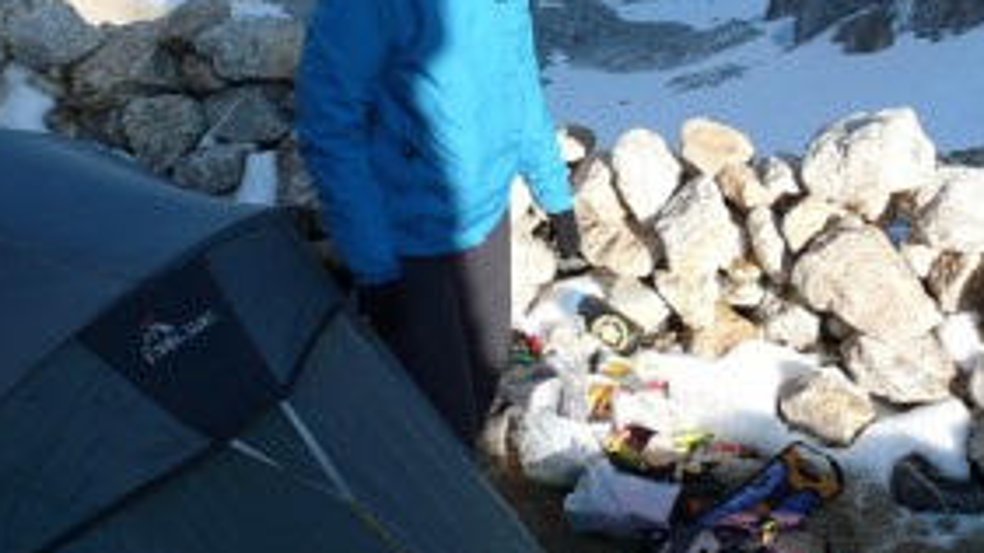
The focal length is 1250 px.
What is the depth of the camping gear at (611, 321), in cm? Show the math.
Endpoints: (579, 304), (637, 346)
Real size ≈ 33.4 cm
Size in pixels = √((637 - 579)² + (346 - 304)²) = 72 px
Distance = focal length · real size / size in pixels = 1250 · 33.4 / 72 = 579.9 cm
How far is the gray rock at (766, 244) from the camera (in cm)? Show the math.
Endpoints: (754, 208), (779, 283)
Real size ≈ 36.6 cm
Size in pixels = √((779 - 754)² + (283 - 208)²) = 79 px
Distance = focal length · real size / size in pixels = 1250 · 36.6 / 79 = 579.1 cm
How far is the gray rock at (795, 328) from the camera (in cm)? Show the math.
Endpoints: (762, 314), (822, 336)
Real size ≈ 29.1 cm
Size in pixels = √((822 - 762)² + (336 - 314)²) = 64 px
Distance = focal length · real size / size in pixels = 1250 · 29.1 / 64 = 568.4 cm
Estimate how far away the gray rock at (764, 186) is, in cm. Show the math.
Endpoints: (721, 191), (794, 171)
Real size ≈ 36.0 cm
Size in pixels = √((794 - 721)² + (191 - 171)²) = 76 px
Distance = focal length · real size / size in pixels = 1250 · 36.0 / 76 = 592.1 cm
